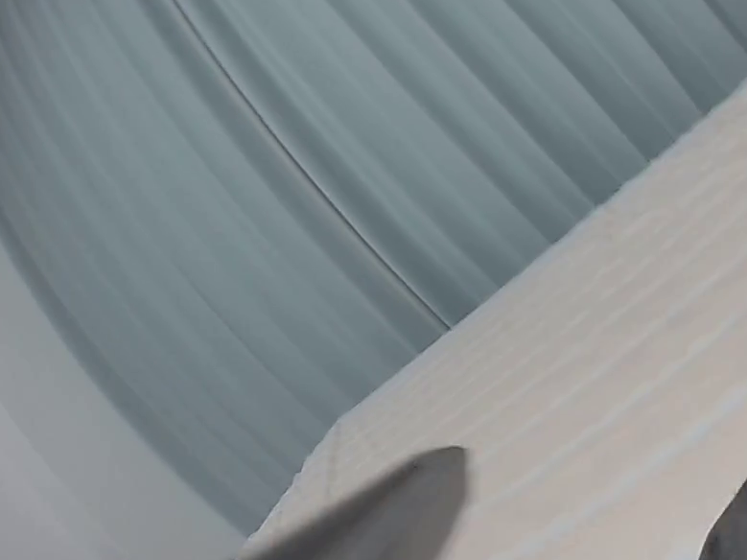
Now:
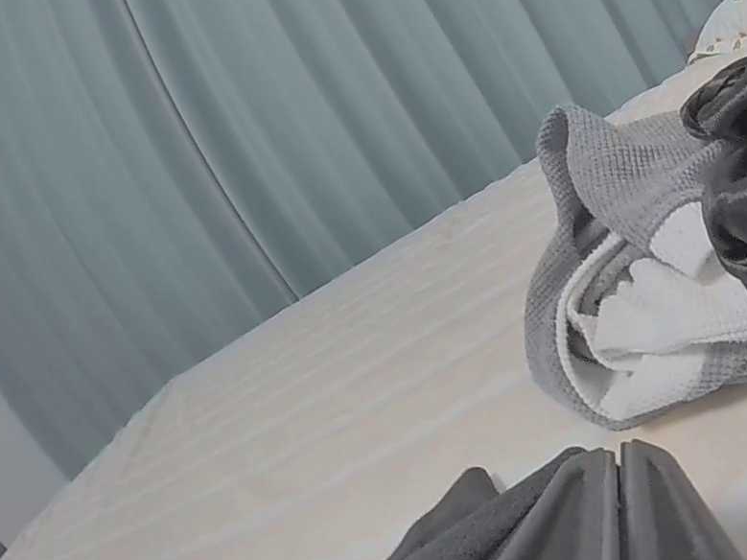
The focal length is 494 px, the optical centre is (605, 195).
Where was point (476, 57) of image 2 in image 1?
[579, 62]
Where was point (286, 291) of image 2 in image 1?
[433, 318]
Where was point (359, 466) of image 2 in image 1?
[640, 470]
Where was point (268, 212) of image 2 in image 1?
[404, 247]
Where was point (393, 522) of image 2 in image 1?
[718, 513]
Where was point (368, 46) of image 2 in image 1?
[473, 72]
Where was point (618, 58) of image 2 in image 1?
[716, 35]
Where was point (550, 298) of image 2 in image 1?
out of view
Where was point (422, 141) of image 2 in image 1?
[542, 153]
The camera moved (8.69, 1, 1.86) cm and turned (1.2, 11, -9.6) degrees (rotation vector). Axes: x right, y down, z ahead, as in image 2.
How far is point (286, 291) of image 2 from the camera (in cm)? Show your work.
Same point in image 1: (433, 318)
Lens distortion: too large to triangulate
Depth by eye ≈ 129.4 cm
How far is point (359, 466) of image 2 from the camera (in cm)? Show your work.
Same point in image 1: (640, 470)
Lens distortion: too large to triangulate
Depth by eye ≈ 25.5 cm
